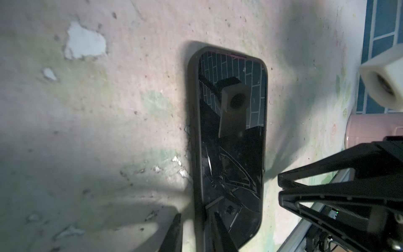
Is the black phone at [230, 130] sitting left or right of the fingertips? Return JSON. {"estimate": "right"}
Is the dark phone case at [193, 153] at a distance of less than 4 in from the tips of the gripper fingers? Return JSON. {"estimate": true}
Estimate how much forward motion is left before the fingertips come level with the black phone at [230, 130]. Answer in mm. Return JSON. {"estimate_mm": 29}
